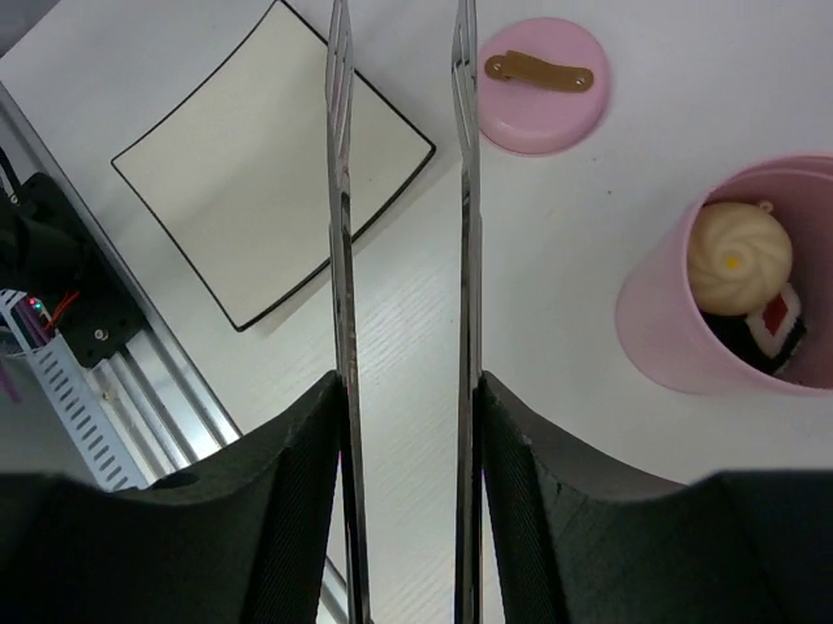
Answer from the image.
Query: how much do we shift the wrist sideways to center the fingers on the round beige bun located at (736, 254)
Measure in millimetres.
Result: Approximately 158 millimetres to the right.
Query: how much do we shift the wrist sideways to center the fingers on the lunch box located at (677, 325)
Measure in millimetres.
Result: Approximately 129 millimetres to the right.
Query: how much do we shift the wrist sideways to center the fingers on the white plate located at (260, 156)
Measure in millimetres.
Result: Approximately 128 millimetres to the left.
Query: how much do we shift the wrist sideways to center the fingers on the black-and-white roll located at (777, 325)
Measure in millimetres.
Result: Approximately 204 millimetres to the right.
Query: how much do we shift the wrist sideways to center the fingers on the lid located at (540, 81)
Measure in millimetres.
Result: Approximately 98 millimetres to the right.
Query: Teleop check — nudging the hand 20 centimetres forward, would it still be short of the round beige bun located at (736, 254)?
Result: No.
